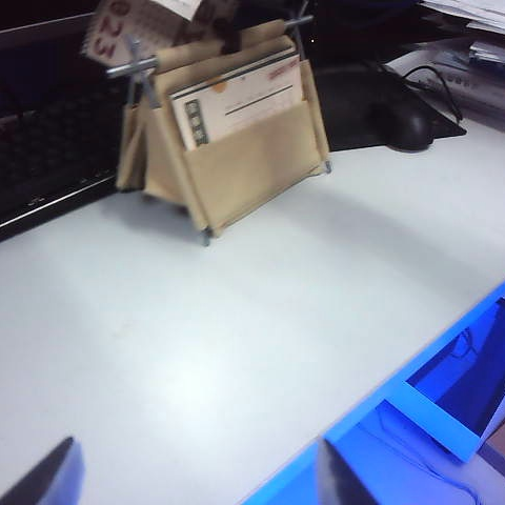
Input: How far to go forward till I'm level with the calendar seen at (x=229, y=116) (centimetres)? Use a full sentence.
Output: To be level with the calendar seen at (x=229, y=116), the gripper must still advance 34.7 cm.
